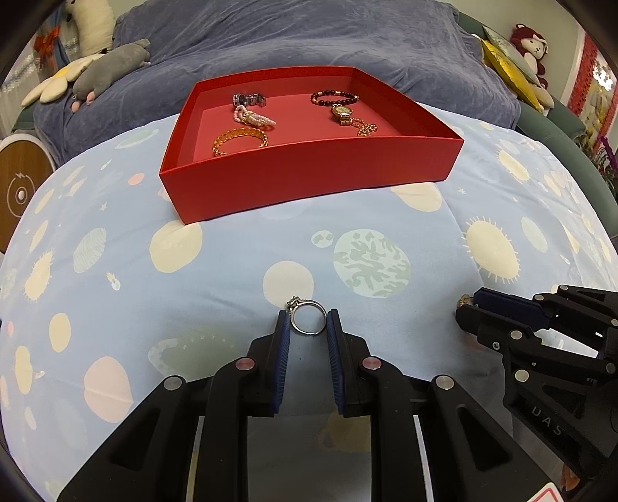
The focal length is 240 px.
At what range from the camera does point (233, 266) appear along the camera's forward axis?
145 mm

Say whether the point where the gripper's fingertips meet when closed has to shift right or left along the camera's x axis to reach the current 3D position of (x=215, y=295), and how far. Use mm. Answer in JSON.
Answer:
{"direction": "left", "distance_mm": 56}

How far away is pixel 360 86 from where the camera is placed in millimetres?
283

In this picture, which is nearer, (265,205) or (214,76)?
(265,205)

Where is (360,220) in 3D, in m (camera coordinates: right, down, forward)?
(0.036, -0.028, 0.168)

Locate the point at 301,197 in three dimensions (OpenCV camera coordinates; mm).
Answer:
(-7, -47, 174)

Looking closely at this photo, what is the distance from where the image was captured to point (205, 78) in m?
0.546

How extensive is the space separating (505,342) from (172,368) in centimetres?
17.9

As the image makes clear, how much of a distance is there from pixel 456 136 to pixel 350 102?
0.590 feet

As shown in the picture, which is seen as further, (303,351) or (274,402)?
(303,351)

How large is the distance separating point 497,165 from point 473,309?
25.3 centimetres

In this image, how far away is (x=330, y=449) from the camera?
0.091 metres

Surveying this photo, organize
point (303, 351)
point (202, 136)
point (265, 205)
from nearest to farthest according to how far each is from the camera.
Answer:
point (303, 351), point (265, 205), point (202, 136)

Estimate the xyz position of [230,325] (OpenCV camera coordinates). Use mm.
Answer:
(-45, 36, 125)

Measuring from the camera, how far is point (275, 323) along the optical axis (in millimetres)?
127

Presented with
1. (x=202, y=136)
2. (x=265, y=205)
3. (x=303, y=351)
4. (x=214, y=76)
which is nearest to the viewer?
(x=303, y=351)

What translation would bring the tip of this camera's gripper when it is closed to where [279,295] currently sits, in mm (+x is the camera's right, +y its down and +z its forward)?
(-17, -14, 5)

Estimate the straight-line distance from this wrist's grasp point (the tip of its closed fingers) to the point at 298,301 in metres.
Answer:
0.014

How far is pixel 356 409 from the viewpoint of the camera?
0.064m

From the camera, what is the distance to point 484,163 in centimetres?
23.1

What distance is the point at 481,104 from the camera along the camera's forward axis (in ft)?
2.171

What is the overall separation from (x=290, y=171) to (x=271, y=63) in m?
0.698

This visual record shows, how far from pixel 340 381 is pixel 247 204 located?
0.436 ft

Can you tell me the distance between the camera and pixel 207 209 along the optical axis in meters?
0.155

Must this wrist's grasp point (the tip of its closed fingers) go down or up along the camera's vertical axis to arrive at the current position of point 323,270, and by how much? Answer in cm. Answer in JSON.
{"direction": "up", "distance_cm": 2.9}

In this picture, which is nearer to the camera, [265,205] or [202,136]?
[265,205]
